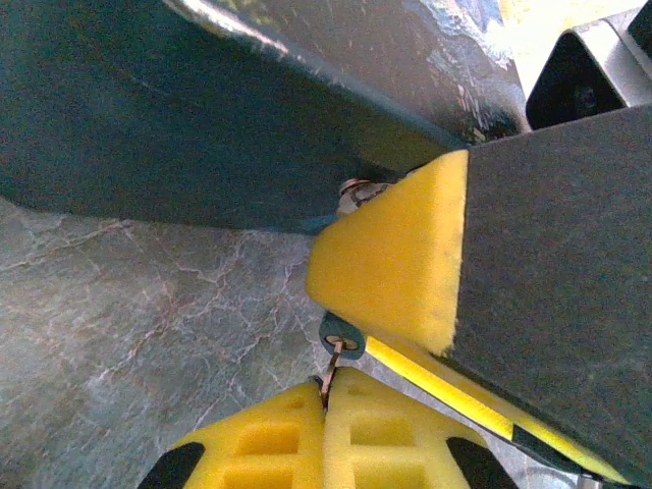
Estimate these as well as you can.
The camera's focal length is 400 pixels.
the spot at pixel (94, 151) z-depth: 7.1 centimetres.
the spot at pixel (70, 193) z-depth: 8.6 centimetres.
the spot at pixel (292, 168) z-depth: 8.6 centimetres.
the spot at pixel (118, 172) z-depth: 8.0 centimetres.
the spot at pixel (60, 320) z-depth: 8.9 centimetres.
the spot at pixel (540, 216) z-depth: 5.3 centimetres.
